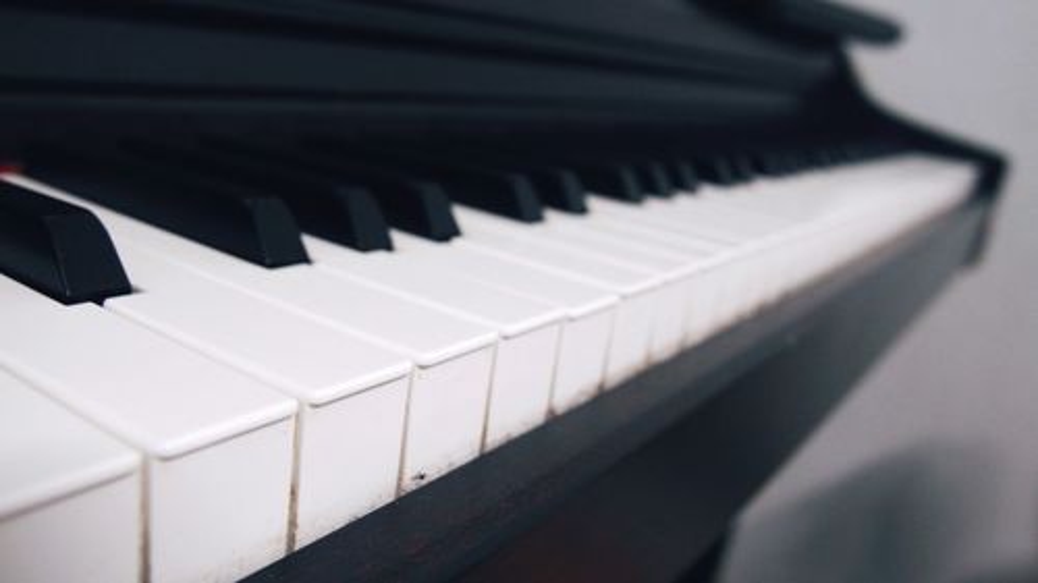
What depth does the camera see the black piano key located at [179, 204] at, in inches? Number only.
10.4
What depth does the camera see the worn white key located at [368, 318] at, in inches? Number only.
9.0
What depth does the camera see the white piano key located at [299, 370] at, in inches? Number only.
8.0
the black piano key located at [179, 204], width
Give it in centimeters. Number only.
1.2
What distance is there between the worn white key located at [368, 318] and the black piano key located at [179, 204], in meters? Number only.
0.061
